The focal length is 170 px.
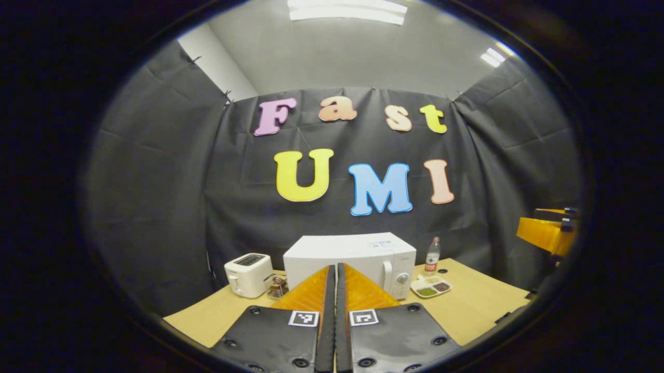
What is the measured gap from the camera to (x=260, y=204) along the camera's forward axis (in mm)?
881

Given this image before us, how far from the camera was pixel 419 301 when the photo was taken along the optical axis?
1.400 feet

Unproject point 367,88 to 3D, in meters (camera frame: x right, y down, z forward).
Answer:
(0.280, -0.920, 1.074)

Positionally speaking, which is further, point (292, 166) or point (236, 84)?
point (236, 84)

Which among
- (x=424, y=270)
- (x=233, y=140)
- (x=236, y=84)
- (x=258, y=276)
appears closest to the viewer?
(x=258, y=276)

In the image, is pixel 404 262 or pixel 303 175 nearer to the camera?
pixel 404 262

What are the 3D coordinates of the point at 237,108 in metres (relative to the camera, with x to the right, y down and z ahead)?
(-0.777, -0.760, 1.041)

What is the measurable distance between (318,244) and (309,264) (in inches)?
6.61

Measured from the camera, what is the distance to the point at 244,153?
966 mm

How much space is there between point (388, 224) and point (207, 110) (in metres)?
1.544

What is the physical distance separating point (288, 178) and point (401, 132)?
0.806 metres

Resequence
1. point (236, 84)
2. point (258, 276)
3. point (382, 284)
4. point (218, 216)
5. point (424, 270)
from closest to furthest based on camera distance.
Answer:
point (382, 284) < point (258, 276) < point (424, 270) < point (218, 216) < point (236, 84)

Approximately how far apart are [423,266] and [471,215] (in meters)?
0.535

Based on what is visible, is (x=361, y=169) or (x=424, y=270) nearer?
(x=424, y=270)

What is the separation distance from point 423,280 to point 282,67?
3.020 meters

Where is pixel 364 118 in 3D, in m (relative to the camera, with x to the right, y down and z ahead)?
(0.218, -0.541, 1.009)

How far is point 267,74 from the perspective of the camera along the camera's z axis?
6.010 feet

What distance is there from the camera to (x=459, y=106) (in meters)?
0.991

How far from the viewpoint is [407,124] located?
39.54 inches

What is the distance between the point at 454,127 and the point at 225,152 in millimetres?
1752

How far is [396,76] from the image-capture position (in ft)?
5.855

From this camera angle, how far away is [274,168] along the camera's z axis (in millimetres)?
936

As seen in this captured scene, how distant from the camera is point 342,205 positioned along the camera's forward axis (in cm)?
90.1
